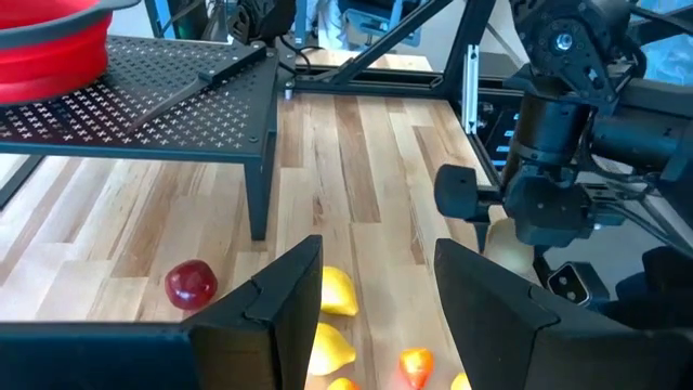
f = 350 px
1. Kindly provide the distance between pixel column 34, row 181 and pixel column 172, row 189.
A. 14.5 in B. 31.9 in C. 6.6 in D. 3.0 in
C
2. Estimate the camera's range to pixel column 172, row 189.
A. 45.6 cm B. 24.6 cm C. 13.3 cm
A
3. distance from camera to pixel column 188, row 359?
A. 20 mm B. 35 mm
B
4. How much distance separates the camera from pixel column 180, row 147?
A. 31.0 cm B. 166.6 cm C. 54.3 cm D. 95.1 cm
A
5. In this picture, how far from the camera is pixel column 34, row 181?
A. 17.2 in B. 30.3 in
A
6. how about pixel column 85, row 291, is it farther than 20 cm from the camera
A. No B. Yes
B
